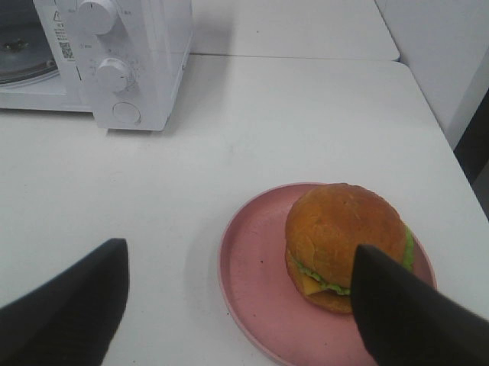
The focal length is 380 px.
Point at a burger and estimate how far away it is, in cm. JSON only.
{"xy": [345, 239], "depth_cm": 30.6}
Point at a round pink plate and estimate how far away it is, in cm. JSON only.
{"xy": [252, 283], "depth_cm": 37.9}
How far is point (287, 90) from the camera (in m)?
0.626
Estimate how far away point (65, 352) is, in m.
0.076
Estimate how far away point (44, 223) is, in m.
0.435
